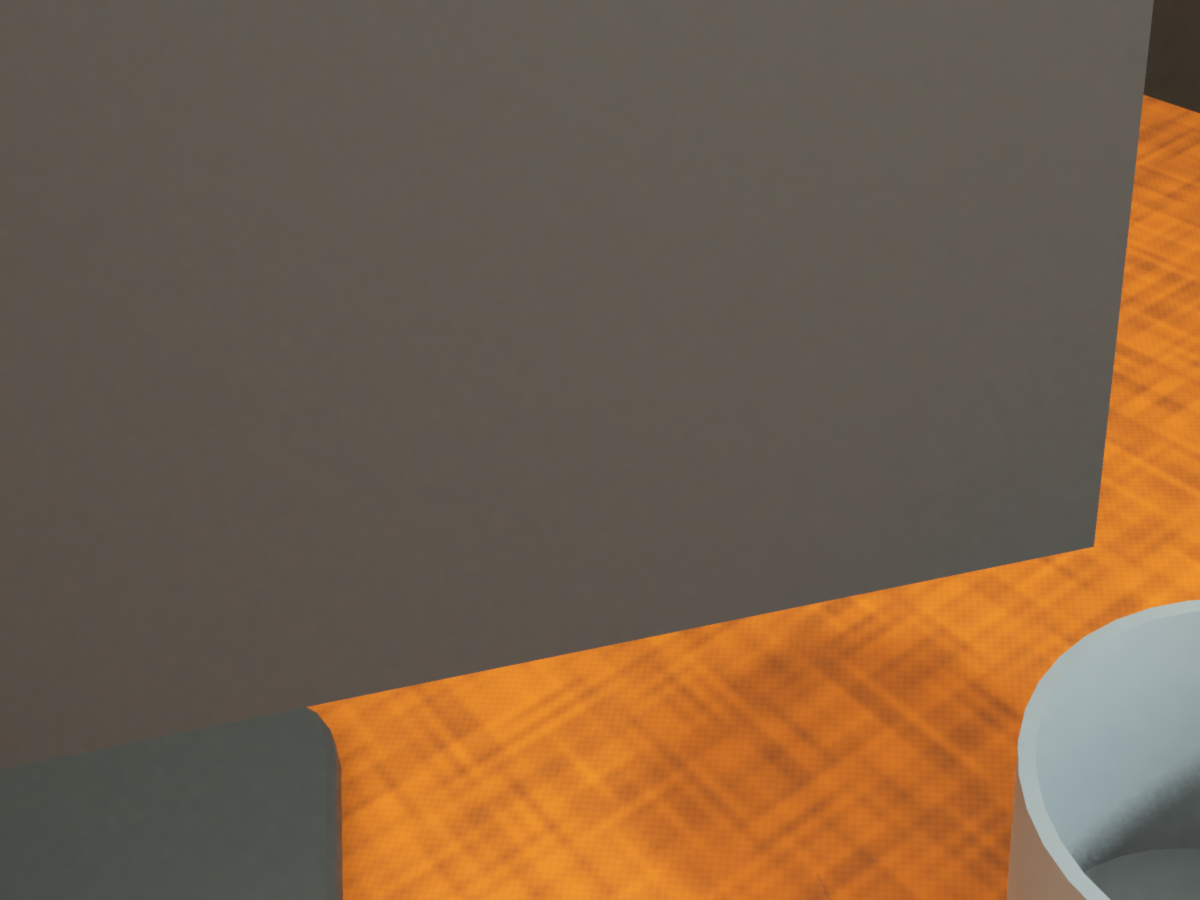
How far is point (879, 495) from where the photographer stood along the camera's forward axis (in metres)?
0.258

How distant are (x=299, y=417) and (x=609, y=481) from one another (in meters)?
0.053

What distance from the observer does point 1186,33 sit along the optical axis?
2.059 feet

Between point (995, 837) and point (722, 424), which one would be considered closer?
point (722, 424)

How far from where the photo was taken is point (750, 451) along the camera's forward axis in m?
0.248

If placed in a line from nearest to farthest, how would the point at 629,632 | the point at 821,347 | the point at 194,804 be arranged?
the point at 821,347 < the point at 629,632 < the point at 194,804

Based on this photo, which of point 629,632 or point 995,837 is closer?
point 629,632

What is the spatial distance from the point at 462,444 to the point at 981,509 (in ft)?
0.318

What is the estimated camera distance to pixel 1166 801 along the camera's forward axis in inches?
12.20

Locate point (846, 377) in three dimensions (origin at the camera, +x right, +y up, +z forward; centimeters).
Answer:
(4.1, 1.2, 24.1)

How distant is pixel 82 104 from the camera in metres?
0.194

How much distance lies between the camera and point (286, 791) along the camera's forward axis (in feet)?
1.174

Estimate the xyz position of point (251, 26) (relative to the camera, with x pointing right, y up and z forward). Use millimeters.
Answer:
(-46, 56, 192)

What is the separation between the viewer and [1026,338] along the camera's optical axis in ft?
0.795

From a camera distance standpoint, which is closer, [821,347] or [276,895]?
[821,347]

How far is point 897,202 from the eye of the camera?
0.731ft

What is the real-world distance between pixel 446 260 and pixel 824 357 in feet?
0.214

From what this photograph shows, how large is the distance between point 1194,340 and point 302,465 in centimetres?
34.0

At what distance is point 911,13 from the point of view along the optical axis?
0.671 ft

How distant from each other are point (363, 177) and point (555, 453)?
0.059 metres

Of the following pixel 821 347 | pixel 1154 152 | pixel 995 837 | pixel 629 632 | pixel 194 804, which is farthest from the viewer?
pixel 1154 152

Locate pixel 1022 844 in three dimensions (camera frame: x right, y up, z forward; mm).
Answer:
(74, -69, 252)

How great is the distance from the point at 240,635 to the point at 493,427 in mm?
62
